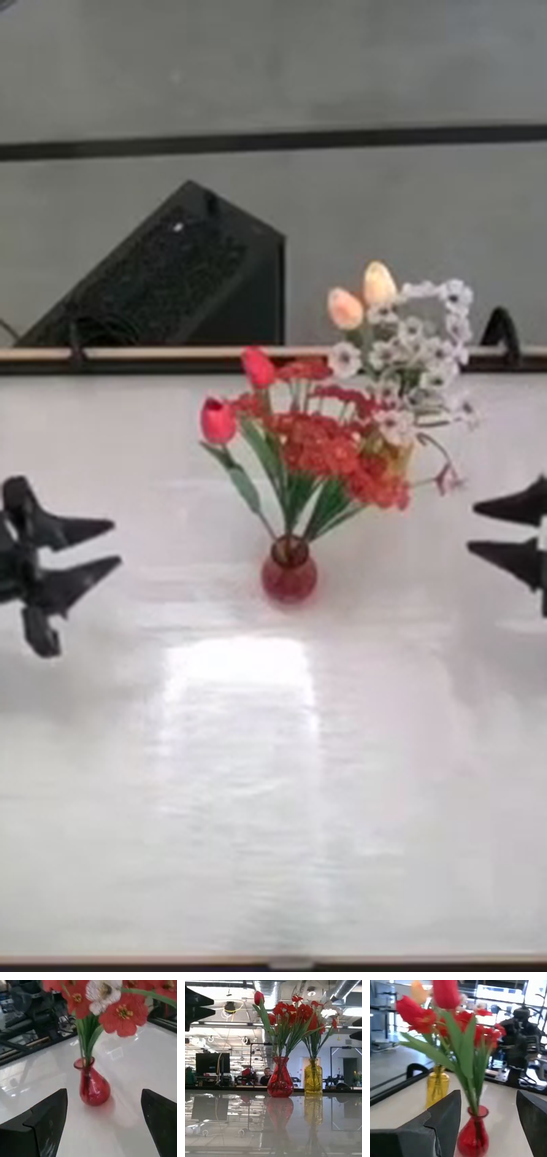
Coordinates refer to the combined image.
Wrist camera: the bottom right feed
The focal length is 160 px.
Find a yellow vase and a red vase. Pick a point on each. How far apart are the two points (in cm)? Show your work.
Yellow vase: at (437, 1085), depth ≈ 45.0 cm
Red vase: at (472, 1136), depth ≈ 31.3 cm
Gap across the image ≈ 13.5 cm
Depth gap = 45.0 - 31.3 = 13.7 cm
Distance = √(gap across the image² + depth gap²) = √(13.5² + 13.7²) = 19.2 cm
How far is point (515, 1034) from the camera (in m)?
0.53
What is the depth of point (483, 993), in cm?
397.2
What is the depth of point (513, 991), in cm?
379.8
